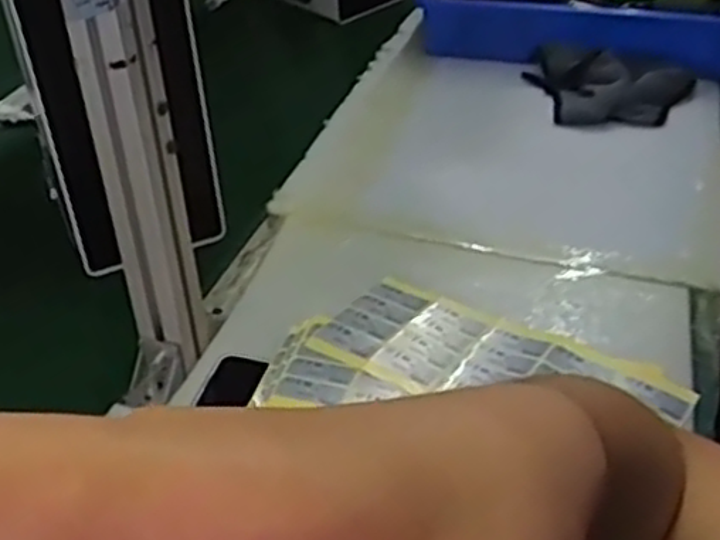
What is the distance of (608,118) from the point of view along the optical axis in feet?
3.42

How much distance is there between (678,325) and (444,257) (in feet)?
0.68

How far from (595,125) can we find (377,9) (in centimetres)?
50.0

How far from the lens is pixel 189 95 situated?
833 mm

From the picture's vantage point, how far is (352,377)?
0.72 m

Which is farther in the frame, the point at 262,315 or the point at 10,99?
the point at 10,99

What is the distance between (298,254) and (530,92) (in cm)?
42.1

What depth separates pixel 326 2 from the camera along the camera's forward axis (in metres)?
1.36

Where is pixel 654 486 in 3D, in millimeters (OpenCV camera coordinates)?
(106, 79, 340)

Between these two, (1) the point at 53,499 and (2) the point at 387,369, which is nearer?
(1) the point at 53,499

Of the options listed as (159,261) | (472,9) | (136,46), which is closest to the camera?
(136,46)

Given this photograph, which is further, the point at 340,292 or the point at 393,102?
the point at 393,102

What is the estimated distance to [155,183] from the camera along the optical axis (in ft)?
2.13

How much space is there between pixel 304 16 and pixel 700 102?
59.6 centimetres

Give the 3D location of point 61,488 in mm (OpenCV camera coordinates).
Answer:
(-34, 25, 105)

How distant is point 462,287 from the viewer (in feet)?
2.67

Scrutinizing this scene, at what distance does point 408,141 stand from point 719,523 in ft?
3.19

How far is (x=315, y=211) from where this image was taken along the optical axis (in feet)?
2.99

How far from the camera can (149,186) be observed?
2.123 feet

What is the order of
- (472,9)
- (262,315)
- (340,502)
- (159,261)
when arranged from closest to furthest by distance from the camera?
1. (340,502)
2. (159,261)
3. (262,315)
4. (472,9)

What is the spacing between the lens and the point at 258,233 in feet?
3.05

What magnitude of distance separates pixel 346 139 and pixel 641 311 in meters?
0.36

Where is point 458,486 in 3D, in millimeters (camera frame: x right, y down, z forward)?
(16, 35, 149)
